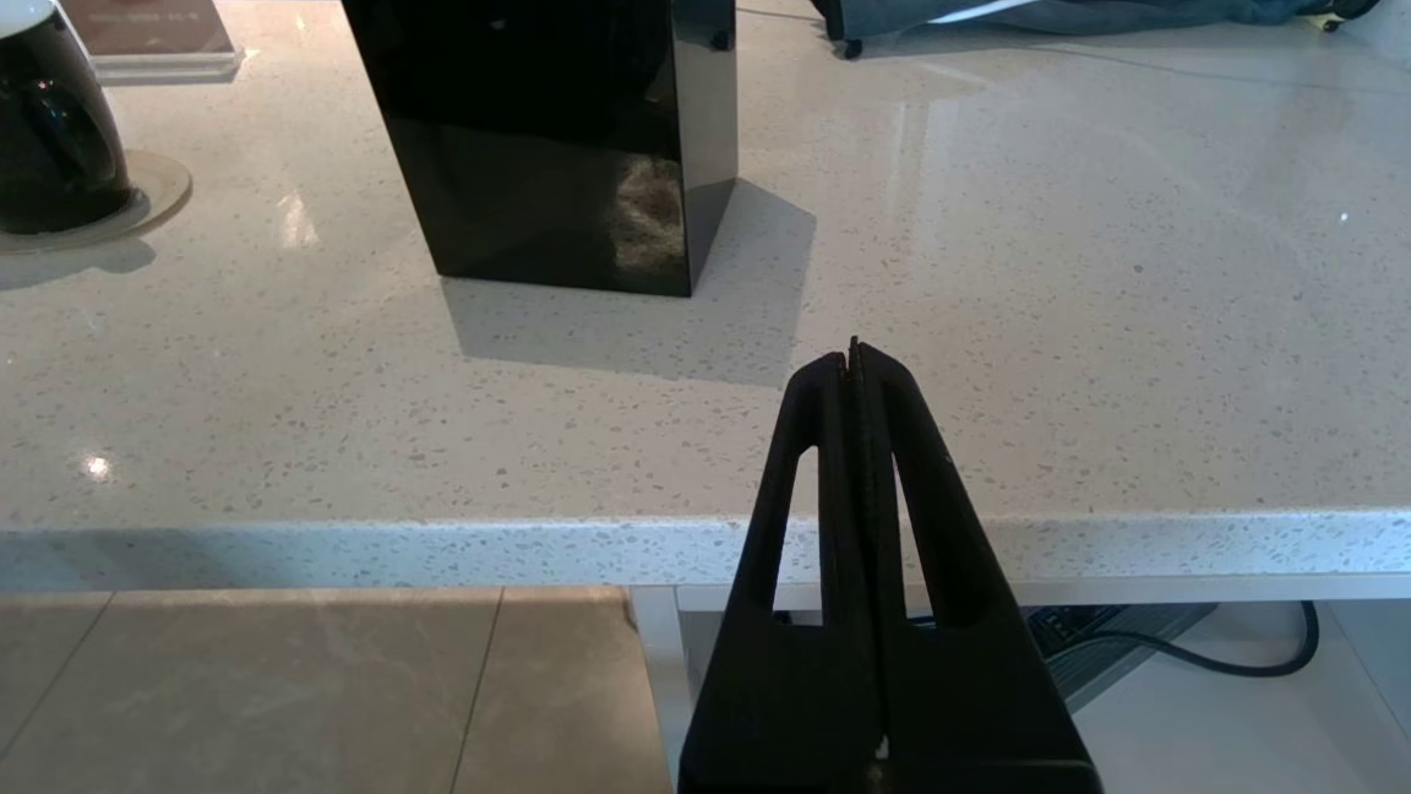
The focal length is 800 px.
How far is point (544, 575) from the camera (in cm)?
29.9
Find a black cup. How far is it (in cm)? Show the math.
Location: (47, 123)
Edge pixels: (67, 17), (67, 229)
Apparent size = 229 - 17 = 212 px
True size: about 10.4 cm
Distance from the camera = focal length * true size / apparent size = 800 * 10.4 / 212 = 39.2 cm
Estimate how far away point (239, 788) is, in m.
1.019
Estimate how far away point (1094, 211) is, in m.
0.446
